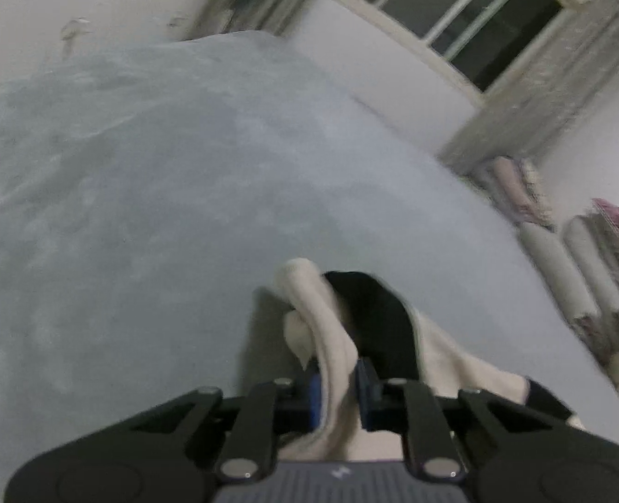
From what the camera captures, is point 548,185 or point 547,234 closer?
point 547,234

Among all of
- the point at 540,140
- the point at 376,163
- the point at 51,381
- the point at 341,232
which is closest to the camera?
the point at 51,381

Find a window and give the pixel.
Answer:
[462,20]

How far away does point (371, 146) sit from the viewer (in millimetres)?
763

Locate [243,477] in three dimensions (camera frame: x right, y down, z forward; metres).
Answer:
(-0.013, 0.041, 0.052)

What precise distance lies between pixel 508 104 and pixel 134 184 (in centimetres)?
267.1

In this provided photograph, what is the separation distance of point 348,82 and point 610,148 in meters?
2.076

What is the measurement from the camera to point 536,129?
221.0cm

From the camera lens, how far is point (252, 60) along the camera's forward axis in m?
0.739

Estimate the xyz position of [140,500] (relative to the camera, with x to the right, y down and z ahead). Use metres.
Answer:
(-0.033, 0.044, 0.045)

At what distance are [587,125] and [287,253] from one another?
3.121 metres

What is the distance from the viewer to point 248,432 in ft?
0.221

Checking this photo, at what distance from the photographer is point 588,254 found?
1.071 meters

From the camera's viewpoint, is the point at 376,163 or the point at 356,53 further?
the point at 356,53

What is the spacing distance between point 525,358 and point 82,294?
0.565 metres

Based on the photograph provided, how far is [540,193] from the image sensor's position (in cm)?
195.2

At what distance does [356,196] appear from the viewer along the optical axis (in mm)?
462

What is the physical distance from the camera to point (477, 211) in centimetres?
106.6

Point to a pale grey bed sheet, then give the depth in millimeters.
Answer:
(125, 199), 206 millimeters
